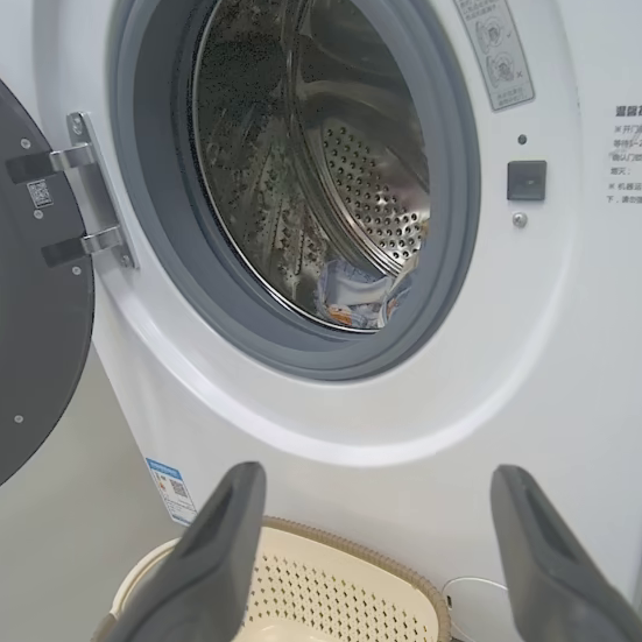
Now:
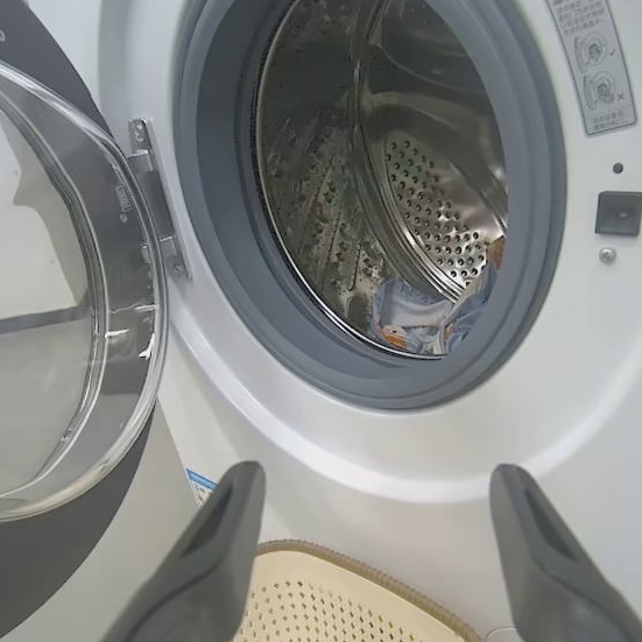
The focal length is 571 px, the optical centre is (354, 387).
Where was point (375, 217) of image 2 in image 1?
[316, 202]
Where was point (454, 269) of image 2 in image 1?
[396, 251]
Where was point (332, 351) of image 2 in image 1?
[280, 330]
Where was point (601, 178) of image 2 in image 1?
[509, 150]
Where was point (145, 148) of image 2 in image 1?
[84, 141]
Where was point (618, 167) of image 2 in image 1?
[522, 138]
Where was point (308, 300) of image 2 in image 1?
[255, 283]
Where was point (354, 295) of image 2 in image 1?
[301, 279]
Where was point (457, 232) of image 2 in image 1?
[396, 214]
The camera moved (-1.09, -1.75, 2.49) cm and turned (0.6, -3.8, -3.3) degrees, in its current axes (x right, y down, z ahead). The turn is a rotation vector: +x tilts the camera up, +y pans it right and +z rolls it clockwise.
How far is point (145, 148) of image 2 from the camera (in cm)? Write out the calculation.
Match in image 1: (84, 141)
Lens distortion: small
Corrected for the turn = (84, 141) rotated by (-0.6, 3.8, 3.3) degrees = (144, 141)
Disparity in y = 141 - 148 = -7 px, too small to triangulate
Depth ≈ 48.0 cm
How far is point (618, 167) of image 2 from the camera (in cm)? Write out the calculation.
Match in image 1: (522, 138)
Lens distortion: small
Corrected for the turn = (522, 138) rotated by (-0.6, 3.8, 3.3) degrees = (577, 151)
Disparity in x = 577 - 618 = -41 px
Pixels from centre = 577 - 354 = 223 px
Depth = (focal length * move right - pixels from centre * move ahead) / disparity = (571 * (-1.09) - 223 * 2.49) / (-41) = (-622.39 - 555.27) / (-41) = -1177.66 / (-41) = 28.7 cm
